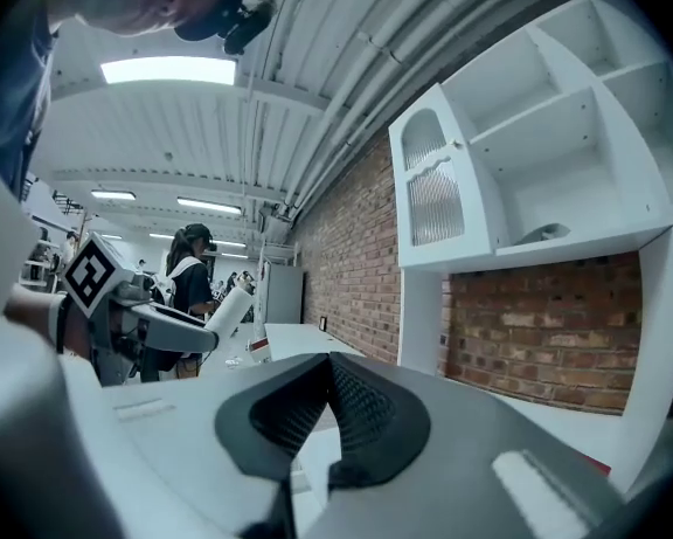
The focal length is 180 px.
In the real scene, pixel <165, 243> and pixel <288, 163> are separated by 4.07 m, point to point.
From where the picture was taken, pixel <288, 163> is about 2.20 m away.
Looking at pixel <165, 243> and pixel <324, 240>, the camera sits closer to pixel <324, 240>.
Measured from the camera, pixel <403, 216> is 0.57 m away.
